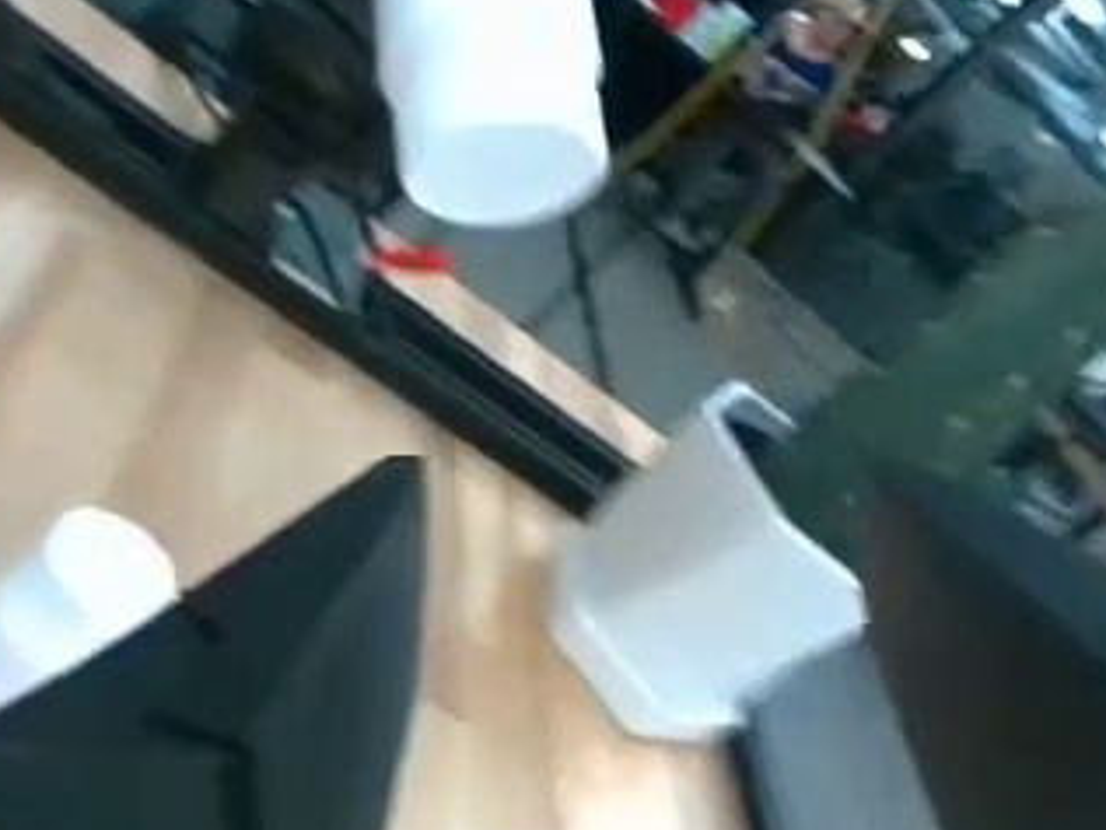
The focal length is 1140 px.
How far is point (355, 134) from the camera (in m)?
0.566
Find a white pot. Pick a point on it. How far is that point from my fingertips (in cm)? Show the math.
Where the fingertips would meet: at (675, 515), depth ≈ 10.9 cm
White pot: at (701, 597), depth ≈ 53.3 cm
Ahead = object depth − fingertip depth = 53.3 − 10.9 = 42.4 cm
Right of the fingertips ≈ 5.3 cm
Down from the fingertips ≈ 11.1 cm
Straight-line distance = √(ahead² + right² + down²) = √(42.4² + 5.3² + 11.1²) = 44.1 cm
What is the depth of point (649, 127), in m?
4.103
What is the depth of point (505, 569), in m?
0.587
